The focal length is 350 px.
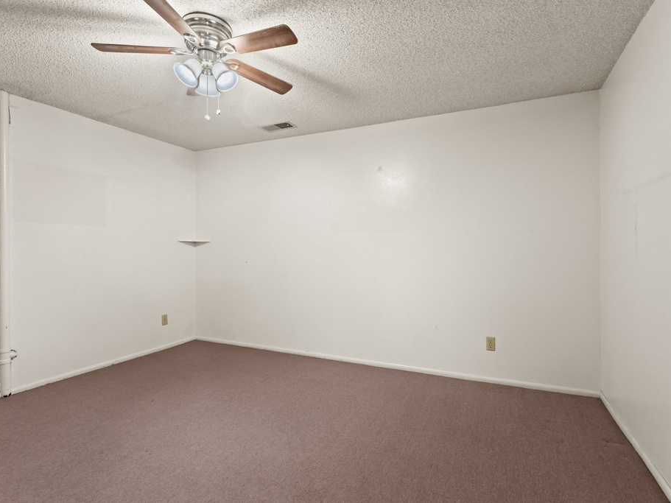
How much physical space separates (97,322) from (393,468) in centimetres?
301

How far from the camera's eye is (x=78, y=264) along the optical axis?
10.6 feet

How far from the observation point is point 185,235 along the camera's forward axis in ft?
14.1

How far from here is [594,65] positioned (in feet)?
7.23

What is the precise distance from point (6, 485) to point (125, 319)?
79.6 inches

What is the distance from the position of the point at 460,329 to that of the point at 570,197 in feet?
4.47

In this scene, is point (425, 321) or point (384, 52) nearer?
point (384, 52)

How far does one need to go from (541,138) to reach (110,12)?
2929 millimetres

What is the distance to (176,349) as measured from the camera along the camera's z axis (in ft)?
13.0

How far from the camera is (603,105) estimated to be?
246cm

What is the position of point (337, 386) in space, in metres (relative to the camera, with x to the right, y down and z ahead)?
(0.02, 1.10, 2.86)

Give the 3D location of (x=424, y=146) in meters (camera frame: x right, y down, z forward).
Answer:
(0.81, -0.95, 3.15)

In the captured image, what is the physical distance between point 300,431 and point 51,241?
8.61 feet

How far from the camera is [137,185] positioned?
374 cm

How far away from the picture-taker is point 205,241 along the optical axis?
4.32 meters

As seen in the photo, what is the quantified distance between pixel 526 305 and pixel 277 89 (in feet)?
8.01

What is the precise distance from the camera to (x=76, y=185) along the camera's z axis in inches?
127

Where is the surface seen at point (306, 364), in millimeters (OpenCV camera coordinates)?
(-280, 1093, 3420)

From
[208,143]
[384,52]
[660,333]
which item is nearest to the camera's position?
[660,333]

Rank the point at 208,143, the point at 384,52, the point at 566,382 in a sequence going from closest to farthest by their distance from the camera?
the point at 384,52 < the point at 566,382 < the point at 208,143

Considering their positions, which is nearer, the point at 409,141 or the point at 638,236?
the point at 638,236

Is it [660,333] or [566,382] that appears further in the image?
[566,382]

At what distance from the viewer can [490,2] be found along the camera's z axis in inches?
65.3
